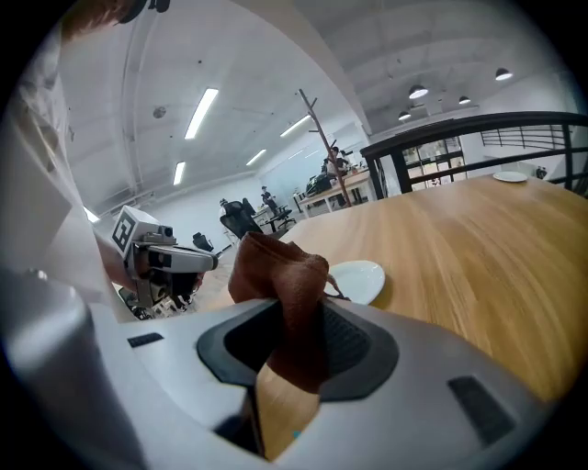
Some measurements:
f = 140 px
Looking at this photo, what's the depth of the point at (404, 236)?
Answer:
The depth of the point at (404, 236) is 0.9 feet.
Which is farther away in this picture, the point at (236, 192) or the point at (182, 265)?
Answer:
As for the point at (236, 192) and the point at (182, 265), the farther away is the point at (236, 192).
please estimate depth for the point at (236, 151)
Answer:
The point at (236, 151) sits 15.9 feet from the camera.
